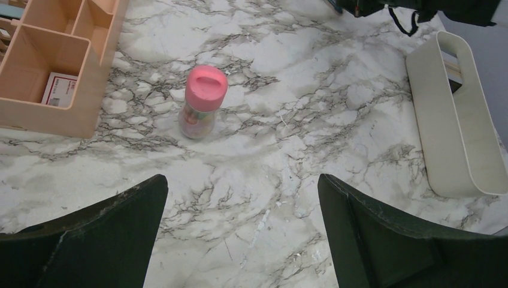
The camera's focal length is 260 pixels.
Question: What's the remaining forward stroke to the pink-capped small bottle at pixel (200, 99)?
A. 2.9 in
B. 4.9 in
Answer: B.

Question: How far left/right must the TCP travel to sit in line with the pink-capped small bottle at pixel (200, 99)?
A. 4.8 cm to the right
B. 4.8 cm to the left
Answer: B.

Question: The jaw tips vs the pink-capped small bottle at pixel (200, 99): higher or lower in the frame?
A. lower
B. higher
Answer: A.

